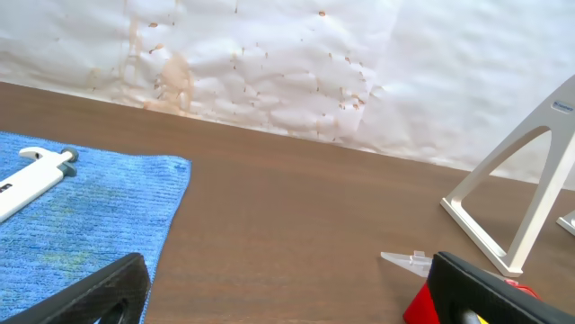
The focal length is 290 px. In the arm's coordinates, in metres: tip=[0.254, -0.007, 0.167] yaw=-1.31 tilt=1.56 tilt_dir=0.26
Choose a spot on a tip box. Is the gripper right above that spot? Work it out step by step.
Tip box: pixel (415, 309)
Spot straight below the gripper: below the picture
Offset right in the picture ≈ 0.171 m
Offset up in the picture ≈ 0.131 m
Picture right, in the arm's axes = (cos(yaw), sin(yaw)) = (cos(-1.31), sin(-1.31)) = (0.258, -0.966)
Picture up, in the arm's axes = (-sin(yaw), cos(yaw)) = (0.966, 0.258)
Move = offset right * picture right + offset up * picture up = 0.171 * (0.258, -0.966) + 0.131 * (0.966, 0.258) = (0.171, -0.131) m
New position = tip + move = (0.254, -0.007) + (0.171, -0.131) = (0.425, -0.138) m
Distance to move = sqrt(0.171^2 + (-0.131)^2) = 0.215 m
Lined up (within 0.02 m)? 0.215 >= 0.02, so no
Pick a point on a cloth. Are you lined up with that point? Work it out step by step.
Cloth: pixel (90, 224)
Spot straight below the gripper: below the picture
Offset right in the picture ≈ -0.172 m
Offset up in the picture ≈ 0.155 m
Picture right, in the arm's axes = (cos(yaw), sin(yaw)) = (cos(-1.31), sin(-1.31)) = (0.258, -0.966)
Picture up, in the arm's axes = (-sin(yaw), cos(yaw)) = (0.966, 0.258)
Move = offset right * picture right + offset up * picture up = -0.172 * (0.258, -0.966) + 0.155 * (0.966, 0.258) = (0.105, 0.206) m
New position = tip + move = (0.254, -0.007) + (0.105, 0.206) = (0.359, 0.199) m
Distance to move = sqrt(0.105^2 + 0.206^2) = 0.231 m
Lined up (within 0.02 m)? 0.231 >= 0.02, so no
